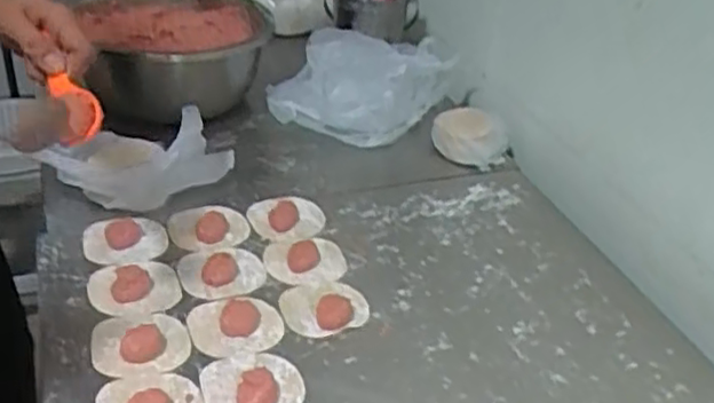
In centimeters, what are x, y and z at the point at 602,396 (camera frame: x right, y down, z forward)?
(22.5, 17.9, 69.4)

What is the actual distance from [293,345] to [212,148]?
33.5 cm

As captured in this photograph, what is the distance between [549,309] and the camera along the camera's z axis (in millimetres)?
785

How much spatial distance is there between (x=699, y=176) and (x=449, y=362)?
328mm

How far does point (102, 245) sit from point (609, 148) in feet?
1.916

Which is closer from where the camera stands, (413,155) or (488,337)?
(488,337)

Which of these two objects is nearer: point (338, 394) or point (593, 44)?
point (338, 394)

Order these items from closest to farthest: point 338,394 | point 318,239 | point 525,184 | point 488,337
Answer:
point 338,394
point 488,337
point 318,239
point 525,184

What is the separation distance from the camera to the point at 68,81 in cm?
60.3

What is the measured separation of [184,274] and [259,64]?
16.27 inches

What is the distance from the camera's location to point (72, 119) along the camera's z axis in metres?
0.607

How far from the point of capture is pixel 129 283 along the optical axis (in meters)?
0.753

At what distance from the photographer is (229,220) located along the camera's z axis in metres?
0.856

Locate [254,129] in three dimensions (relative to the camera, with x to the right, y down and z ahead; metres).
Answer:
(-0.146, -0.102, 1.077)

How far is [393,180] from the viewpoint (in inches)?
37.34

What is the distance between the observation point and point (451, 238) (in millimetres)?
880

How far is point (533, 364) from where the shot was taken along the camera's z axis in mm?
717

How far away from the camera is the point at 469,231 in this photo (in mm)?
897

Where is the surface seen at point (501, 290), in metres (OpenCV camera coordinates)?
(0.154, 0.095, 0.809)

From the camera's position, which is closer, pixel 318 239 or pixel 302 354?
pixel 302 354

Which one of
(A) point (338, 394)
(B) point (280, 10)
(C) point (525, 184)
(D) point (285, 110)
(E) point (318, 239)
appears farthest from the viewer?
(B) point (280, 10)

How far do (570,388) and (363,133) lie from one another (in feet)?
1.523

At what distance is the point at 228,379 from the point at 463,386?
0.212m
